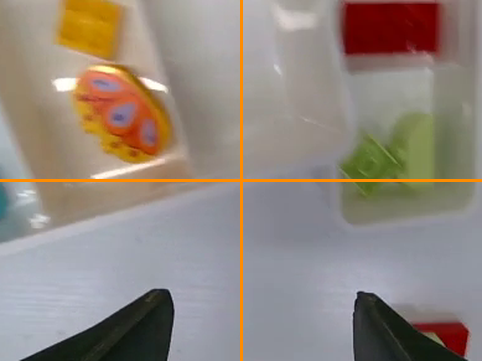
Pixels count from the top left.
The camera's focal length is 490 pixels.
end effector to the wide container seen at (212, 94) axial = 8.1 in
